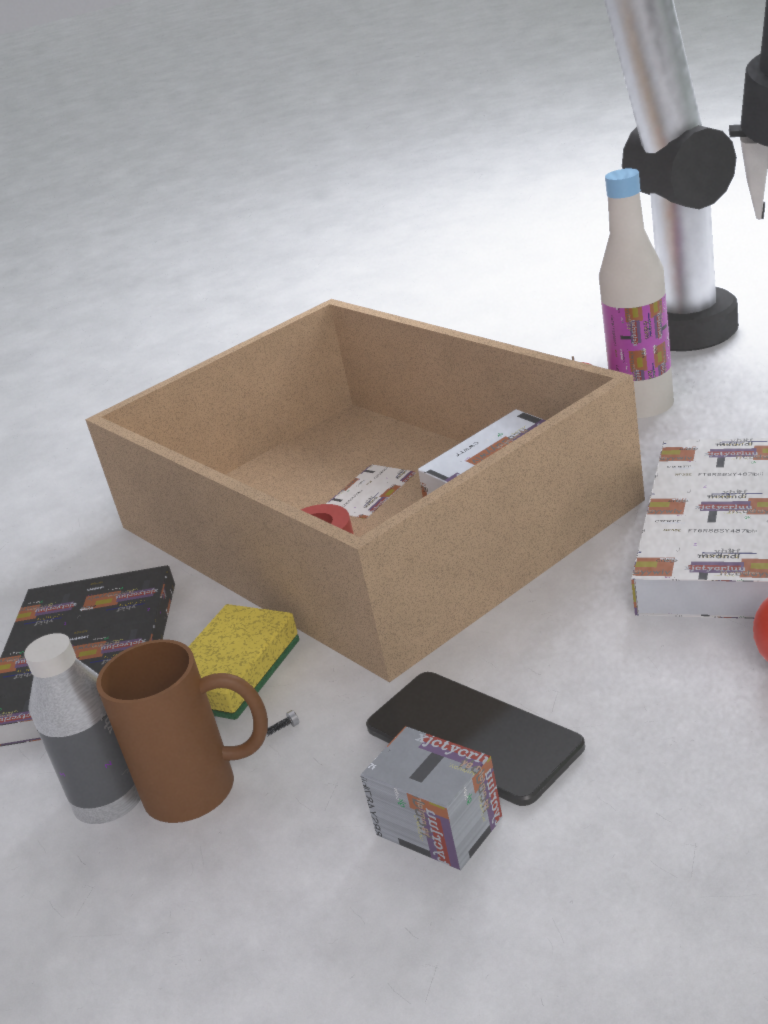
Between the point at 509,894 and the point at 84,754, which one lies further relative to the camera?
the point at 84,754

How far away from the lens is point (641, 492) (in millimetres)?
1061

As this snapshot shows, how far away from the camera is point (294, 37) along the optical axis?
3.456m

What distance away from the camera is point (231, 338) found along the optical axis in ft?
5.183

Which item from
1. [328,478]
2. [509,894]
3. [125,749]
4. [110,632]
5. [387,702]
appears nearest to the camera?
[509,894]

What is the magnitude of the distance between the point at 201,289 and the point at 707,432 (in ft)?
2.859

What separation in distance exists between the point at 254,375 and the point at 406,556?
0.414 m

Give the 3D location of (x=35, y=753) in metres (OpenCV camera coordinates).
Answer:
(-0.262, 0.182, 0.928)

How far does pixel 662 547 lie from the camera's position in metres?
0.942

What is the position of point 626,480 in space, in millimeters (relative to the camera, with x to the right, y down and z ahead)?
(205, -27, 1042)

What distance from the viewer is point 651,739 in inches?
32.14

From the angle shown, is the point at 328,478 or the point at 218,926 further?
the point at 328,478

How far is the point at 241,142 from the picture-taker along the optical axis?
2.494 meters

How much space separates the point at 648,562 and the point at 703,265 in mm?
469

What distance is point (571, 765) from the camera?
2.657 feet

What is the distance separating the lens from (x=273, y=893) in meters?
0.764

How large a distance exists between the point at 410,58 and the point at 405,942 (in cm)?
254.8
